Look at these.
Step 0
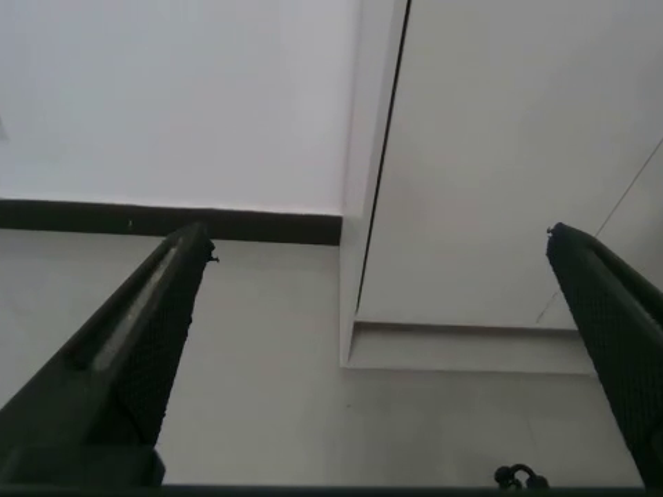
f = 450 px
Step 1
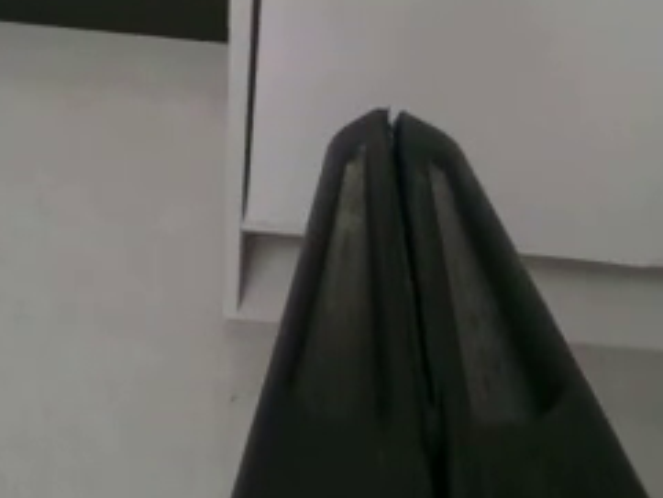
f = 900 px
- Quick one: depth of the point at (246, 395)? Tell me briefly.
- About 0.526 m from the camera.
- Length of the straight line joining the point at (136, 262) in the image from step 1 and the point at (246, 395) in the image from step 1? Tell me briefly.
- ~0.107 m
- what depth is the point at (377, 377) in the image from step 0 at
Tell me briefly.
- The depth is 0.577 m.
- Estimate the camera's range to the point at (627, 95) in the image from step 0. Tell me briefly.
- 0.312 m or so.
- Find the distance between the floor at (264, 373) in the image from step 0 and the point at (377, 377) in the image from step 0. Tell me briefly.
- Somewhere around 0.145 m.
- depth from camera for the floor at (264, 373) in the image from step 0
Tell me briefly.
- 0.568 m, roughly.
